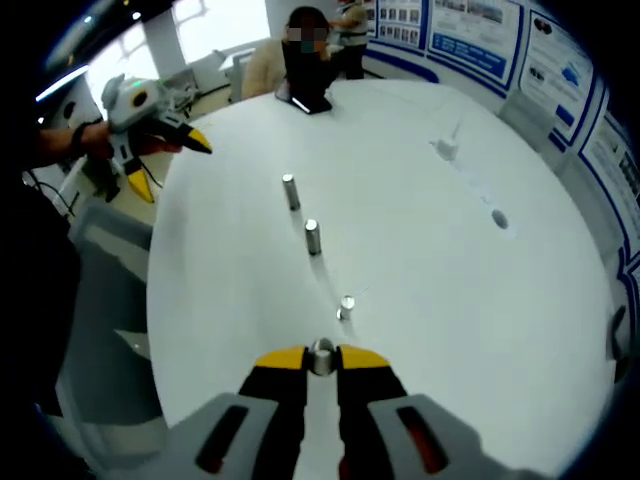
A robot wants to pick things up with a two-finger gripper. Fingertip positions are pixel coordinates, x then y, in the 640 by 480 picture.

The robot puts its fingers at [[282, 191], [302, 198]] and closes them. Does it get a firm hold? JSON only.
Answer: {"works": true}

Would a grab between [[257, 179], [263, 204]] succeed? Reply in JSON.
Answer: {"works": false, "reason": "misses"}

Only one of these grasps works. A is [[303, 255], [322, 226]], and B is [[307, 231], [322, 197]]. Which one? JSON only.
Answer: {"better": "A", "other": "finger_hits_object"}

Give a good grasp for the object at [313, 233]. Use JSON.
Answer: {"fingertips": [[296, 243], [330, 238]]}

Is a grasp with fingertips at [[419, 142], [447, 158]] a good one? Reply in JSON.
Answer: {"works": false, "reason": "slips"}

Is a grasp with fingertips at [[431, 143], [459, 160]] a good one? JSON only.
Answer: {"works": true}

